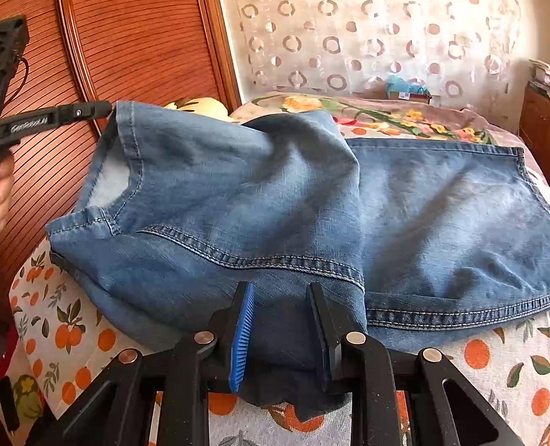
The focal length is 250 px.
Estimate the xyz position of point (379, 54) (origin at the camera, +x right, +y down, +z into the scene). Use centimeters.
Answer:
(73.2, -118.8, 141.4)

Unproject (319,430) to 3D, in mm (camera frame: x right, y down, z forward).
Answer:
(26, 123, 113)

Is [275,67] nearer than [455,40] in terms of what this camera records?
No

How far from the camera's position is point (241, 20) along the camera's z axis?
4.992ft

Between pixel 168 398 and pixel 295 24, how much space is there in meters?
2.06

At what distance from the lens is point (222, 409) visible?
0.425ft

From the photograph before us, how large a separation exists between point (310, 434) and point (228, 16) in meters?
2.29

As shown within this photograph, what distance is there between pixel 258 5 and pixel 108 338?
7.013 ft

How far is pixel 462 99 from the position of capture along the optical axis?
1.33 metres

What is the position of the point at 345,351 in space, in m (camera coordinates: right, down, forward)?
(0.024, 0.043, 0.076)

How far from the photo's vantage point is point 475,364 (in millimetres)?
114

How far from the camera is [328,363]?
0.07m

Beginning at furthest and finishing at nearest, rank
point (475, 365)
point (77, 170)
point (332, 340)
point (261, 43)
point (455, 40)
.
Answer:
1. point (261, 43)
2. point (455, 40)
3. point (77, 170)
4. point (475, 365)
5. point (332, 340)

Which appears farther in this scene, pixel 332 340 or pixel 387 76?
pixel 387 76

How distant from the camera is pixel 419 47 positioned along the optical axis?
4.118ft

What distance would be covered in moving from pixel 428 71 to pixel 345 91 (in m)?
0.67

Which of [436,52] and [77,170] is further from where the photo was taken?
[436,52]

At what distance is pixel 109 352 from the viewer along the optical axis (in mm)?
162

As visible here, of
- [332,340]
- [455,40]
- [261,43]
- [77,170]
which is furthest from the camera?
[261,43]

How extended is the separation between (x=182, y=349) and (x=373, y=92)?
197.9 cm

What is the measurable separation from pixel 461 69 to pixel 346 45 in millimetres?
868

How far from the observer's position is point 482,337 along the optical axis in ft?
0.41

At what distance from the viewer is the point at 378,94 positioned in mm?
1603
